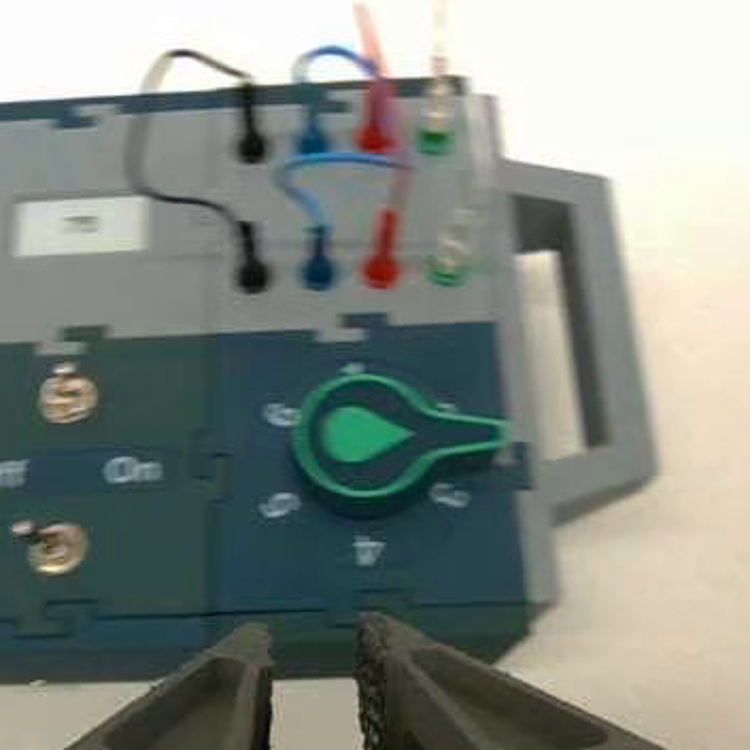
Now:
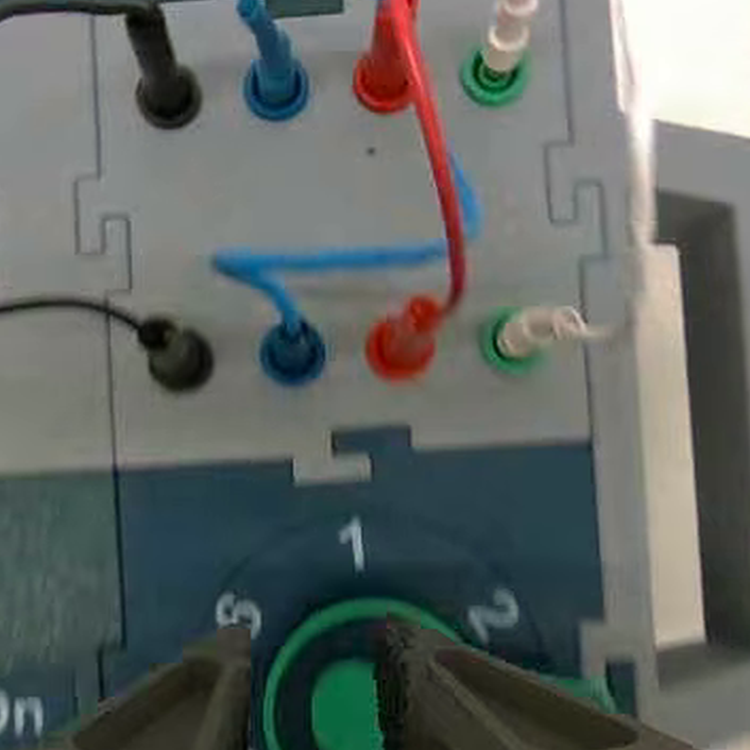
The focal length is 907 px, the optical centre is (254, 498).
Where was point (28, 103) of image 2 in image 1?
[171, 152]
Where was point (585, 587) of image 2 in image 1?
[496, 401]
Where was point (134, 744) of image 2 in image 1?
on the gripper
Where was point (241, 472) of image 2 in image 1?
[285, 337]
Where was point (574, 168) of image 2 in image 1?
[478, 183]
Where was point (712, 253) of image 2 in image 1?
[567, 232]
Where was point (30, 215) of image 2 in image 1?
[168, 206]
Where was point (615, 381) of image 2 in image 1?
[509, 291]
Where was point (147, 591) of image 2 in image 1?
[225, 402]
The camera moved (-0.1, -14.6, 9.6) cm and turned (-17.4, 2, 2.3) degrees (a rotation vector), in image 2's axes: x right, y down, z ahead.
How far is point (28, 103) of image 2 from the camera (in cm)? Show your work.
In image 1: (171, 152)
Lens distortion: small
Corrected for the turn = (171, 152) rotated by (17.4, -2, -2.3) degrees = (97, -215)
Parallax in y = -215 - 103 = -318 px
Pixels from centre = -215 - 498 = -713 px
Depth = (focal length * move down - pixels from centre * move ahead) / parallax = (907 * (-14.6) - (-713) * 9.6) / (-318) = (-13242.2 - (-6844.8)) / (-318) = -6397.4 / (-318) = 20.1 cm
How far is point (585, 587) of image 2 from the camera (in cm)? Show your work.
In image 1: (496, 401)
Lens distortion: small
Corrected for the turn = (496, 401) rotated by (17.4, -2, -2.3) degrees = (471, 96)
Parallax in y = 96 - 587 = -491 px
Pixels from centre = 96 - 498 = -402 px
Depth = (focal length * move down - pixels from centre * move ahead) / parallax = (907 * (-14.6) - (-402) * 9.6) / (-491) = (-13242.2 - (-3859.2)) / (-491) = -9383 / (-491) = 19.1 cm
